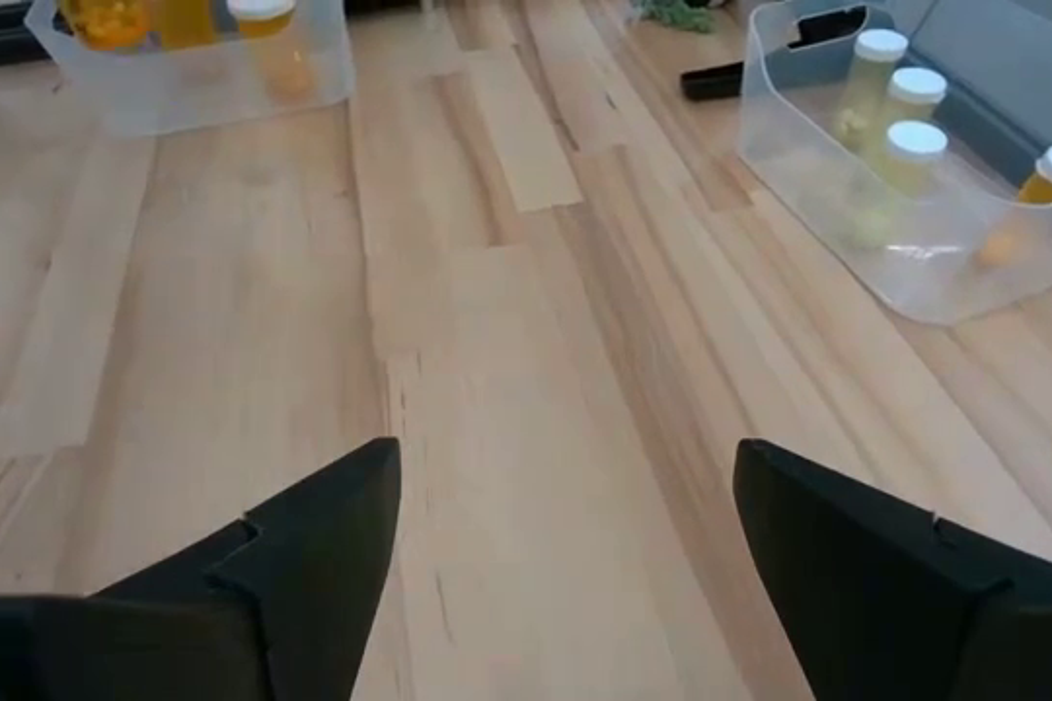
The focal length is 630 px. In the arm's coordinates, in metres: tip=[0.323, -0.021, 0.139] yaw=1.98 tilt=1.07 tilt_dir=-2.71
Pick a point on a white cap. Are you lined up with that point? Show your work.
White cap: at (881, 45)
Where the gripper would land, going straight down: (571, 680)
Gap right in the picture ≈ 0.192 m
Gap up in the picture ≈ 0.308 m
Picture right, in the arm's axes = (cos(yaw), sin(yaw)) = (cos(1.98), sin(1.98)) = (-0.398, 0.917)
Picture up, in the arm's axes = (-sin(yaw), cos(yaw)) = (-0.917, -0.398)
Move = gap right × picture right + gap up × picture up = 0.192 × (-0.398, 0.917) + 0.308 × (-0.917, -0.398) = (-0.359, 0.053) m
New position = tip + move = (0.323, -0.021) + (-0.359, 0.053) = (-0.036, 0.032) m
Distance to move = √((-0.359)² + 0.053²) = 0.363 m
Lined up (within 0.02 m)? 0.363 ≥ 0.02, so no
